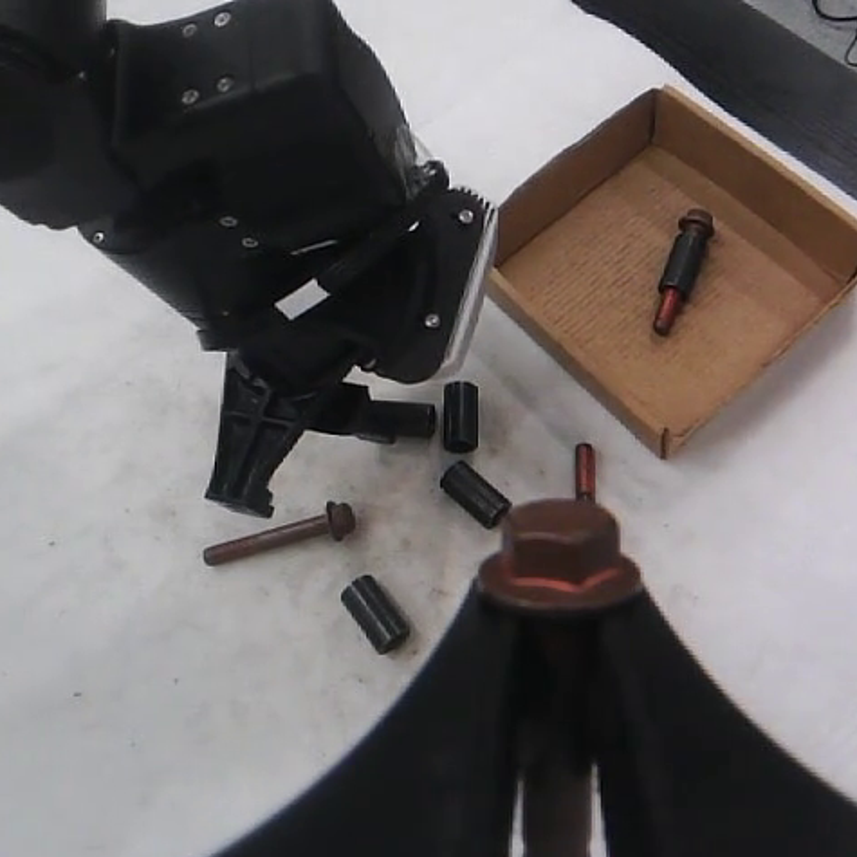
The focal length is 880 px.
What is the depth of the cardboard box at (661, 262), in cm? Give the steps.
Physical span: about 15.9 cm
Edge pixels: (563, 365), (767, 153)
Span in pixels = sqrt((767 - 563)^2 + (365 - 153)^2) = 294 px
Depth = focal length * physical span / span in pixels = 880 * 15.9 / 294 = 47.6 cm
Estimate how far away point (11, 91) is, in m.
0.222
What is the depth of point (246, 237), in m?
0.275
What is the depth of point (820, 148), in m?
0.522
